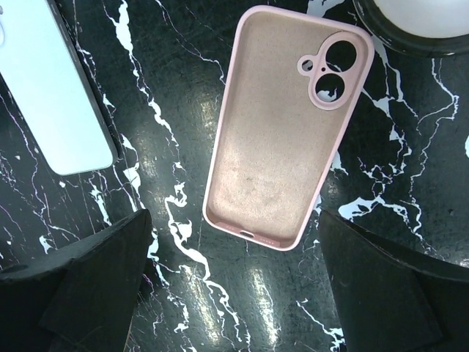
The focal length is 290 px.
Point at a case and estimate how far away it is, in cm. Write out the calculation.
Pixel: (282, 125)
Endpoints: (255, 242), (311, 16)
Size in the image = √((311 - 255)² + (242 - 16)²) = 233 px
True size ≈ 15.1 cm
Depth = focal length × true size / size in the image = 290 × 15.1 / 233 = 18.8 cm
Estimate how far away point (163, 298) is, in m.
0.293
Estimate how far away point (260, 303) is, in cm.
25.9
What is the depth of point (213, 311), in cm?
28.1
